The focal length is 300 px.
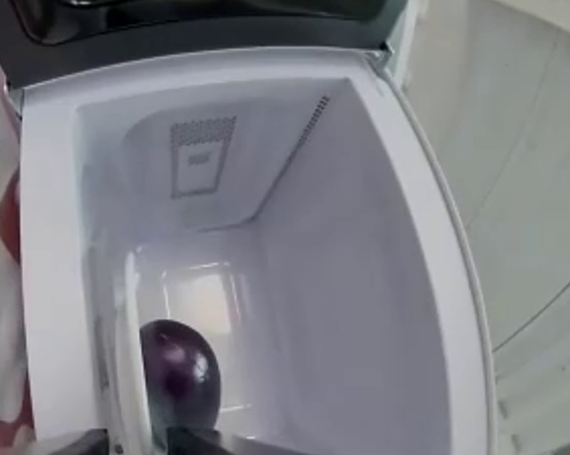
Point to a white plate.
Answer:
(134, 367)

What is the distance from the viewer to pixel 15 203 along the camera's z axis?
0.13 metres

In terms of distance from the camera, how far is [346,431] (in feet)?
0.79

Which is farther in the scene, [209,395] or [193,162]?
[193,162]

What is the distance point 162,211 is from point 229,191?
84mm

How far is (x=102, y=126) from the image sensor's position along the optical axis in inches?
6.37

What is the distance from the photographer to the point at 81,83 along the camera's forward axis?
0.477 ft

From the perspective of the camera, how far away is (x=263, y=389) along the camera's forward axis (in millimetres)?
367

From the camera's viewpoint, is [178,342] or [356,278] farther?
[356,278]

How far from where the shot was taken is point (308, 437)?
31.0 cm

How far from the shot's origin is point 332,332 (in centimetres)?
26.9

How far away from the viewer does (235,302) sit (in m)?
0.39

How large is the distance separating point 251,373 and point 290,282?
0.13m

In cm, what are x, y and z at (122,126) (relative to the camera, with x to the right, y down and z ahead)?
(-9.6, -6.8, 17.3)

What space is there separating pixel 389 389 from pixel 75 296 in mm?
201

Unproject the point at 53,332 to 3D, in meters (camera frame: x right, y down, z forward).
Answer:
(-0.096, 0.045, 0.099)

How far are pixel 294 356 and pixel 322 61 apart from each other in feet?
0.95

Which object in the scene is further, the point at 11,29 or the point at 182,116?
the point at 182,116
